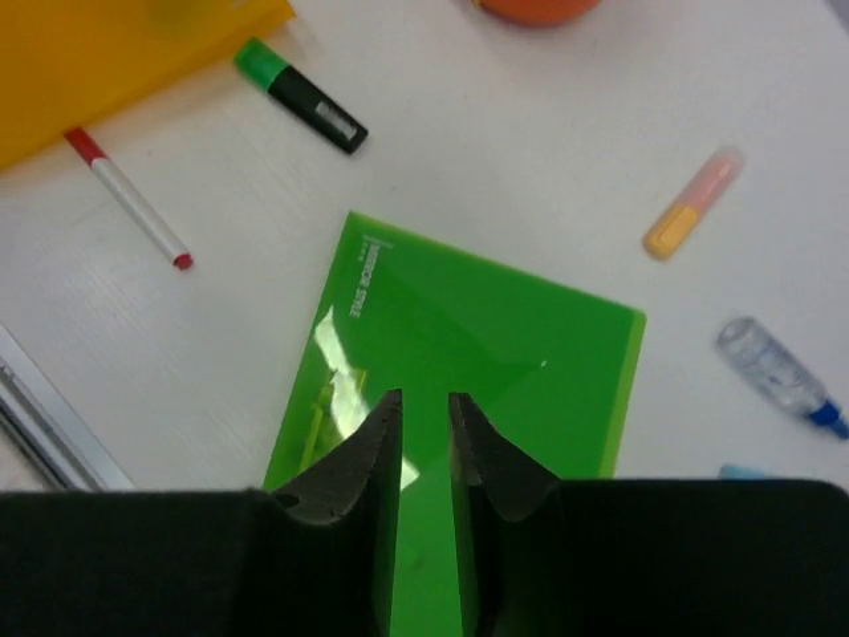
Question: Please estimate the real-world length of the green highlighter at pixel 263,67, taking its longest visible dimension. (Unit: millimetres)
Answer: 104 mm

Question: Can I get the width of the green highlighter at pixel 263,67 in millimetres?
Answer: 24 mm

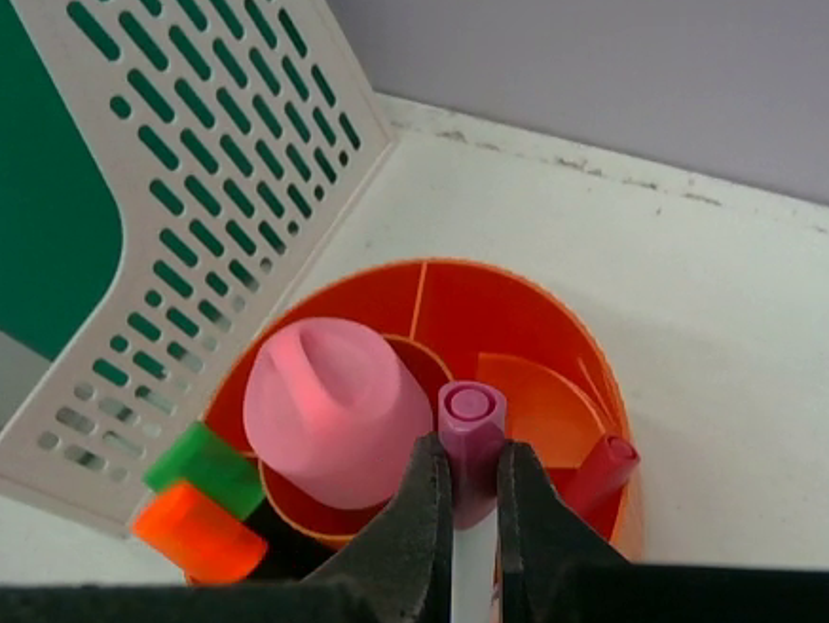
Question: Please estimate the real-world length of the orange marker at pixel 184,525, taking its longest visible dimension. (Unit: millimetres)
Answer: 35 mm

Question: Can I get the width of the orange marker at pixel 184,525 in millimetres?
Answer: 21 mm

